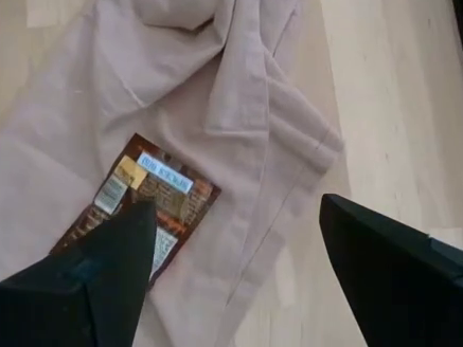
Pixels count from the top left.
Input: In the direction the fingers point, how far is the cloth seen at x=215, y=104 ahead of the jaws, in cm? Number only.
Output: 14.5
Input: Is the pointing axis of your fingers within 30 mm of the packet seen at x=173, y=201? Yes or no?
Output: no
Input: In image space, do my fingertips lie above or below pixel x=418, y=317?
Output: above
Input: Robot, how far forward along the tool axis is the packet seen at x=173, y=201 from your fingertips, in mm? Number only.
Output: 117
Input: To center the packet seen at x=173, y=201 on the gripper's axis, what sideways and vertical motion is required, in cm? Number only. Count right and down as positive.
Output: (-3.2, 5.8)
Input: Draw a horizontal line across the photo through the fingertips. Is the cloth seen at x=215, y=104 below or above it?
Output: above
